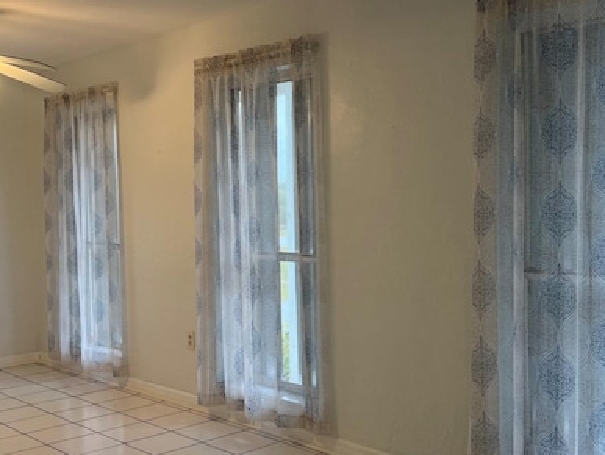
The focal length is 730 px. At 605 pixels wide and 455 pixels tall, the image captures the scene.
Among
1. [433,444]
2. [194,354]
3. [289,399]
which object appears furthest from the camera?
[194,354]

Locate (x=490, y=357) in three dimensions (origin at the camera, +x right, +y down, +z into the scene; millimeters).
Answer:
(760, 526, 2927)

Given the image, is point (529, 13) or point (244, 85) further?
point (244, 85)

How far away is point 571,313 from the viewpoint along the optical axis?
269 cm

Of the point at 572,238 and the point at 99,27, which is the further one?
the point at 99,27

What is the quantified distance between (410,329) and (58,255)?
3.25 m

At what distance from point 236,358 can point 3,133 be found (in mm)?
3145

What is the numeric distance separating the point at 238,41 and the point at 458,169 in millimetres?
1695

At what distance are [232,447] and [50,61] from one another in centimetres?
328

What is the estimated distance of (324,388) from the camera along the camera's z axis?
370 centimetres

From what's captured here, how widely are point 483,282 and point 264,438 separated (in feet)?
5.58

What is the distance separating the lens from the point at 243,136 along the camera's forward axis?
4051 millimetres

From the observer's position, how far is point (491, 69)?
9.54 feet

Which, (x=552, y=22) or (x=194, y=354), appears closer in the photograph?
(x=552, y=22)

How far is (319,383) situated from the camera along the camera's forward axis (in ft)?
12.1

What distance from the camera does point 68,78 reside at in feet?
18.2

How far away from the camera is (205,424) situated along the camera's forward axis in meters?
4.28

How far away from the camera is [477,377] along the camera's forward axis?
9.72 ft

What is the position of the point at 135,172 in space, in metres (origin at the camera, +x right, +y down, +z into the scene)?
(-1.14, -0.37, 4.98)

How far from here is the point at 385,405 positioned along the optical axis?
346 centimetres

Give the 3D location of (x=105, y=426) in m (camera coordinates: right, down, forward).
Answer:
(-1.16, 1.17, 4.30)

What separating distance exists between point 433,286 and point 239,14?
1.98 meters

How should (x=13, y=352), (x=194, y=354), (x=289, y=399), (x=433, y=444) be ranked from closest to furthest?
(x=433, y=444) → (x=289, y=399) → (x=194, y=354) → (x=13, y=352)
